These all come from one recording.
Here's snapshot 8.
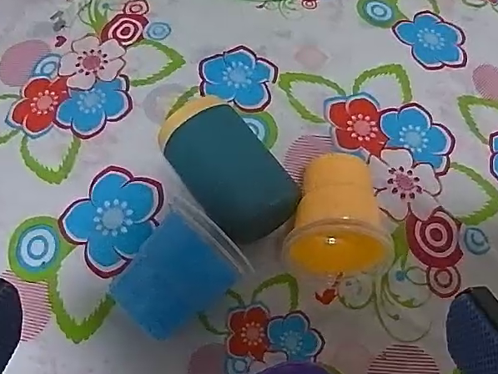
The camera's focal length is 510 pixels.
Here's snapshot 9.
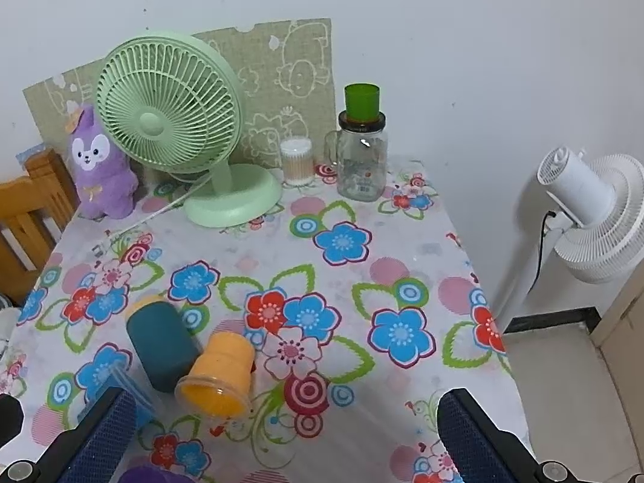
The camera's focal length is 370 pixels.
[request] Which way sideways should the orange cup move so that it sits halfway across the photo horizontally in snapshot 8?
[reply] Left
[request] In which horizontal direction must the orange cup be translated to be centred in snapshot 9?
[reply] Right
